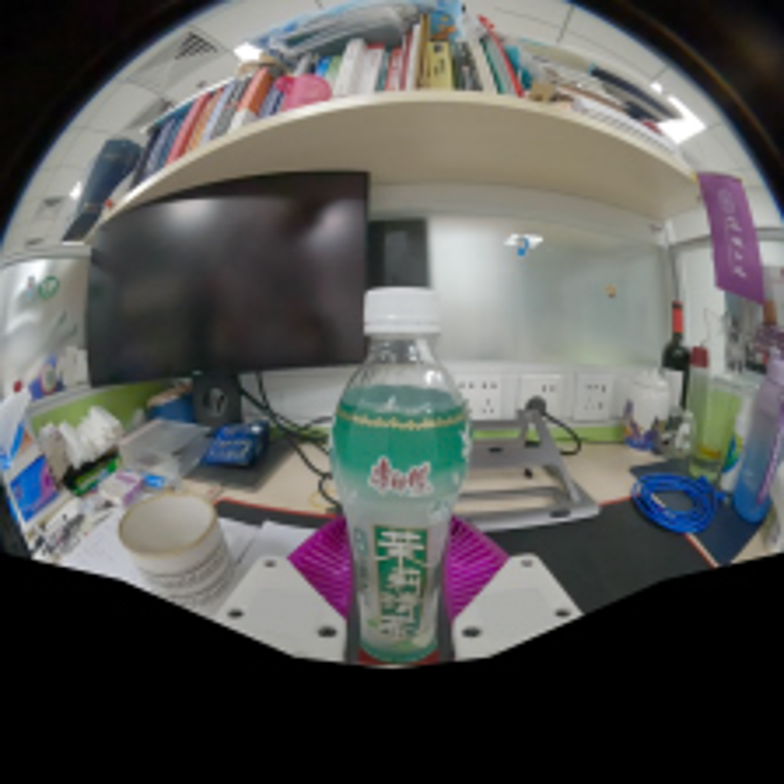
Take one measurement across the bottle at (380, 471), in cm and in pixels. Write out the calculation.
Actual size ≈ 4.4 cm
Opposite edges: (334, 464), (459, 485)
Size in the image = √((459 - 334)² + (485 - 464)²) = 127 px
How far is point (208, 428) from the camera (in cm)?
44.8
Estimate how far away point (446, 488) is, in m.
0.101
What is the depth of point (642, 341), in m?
0.465
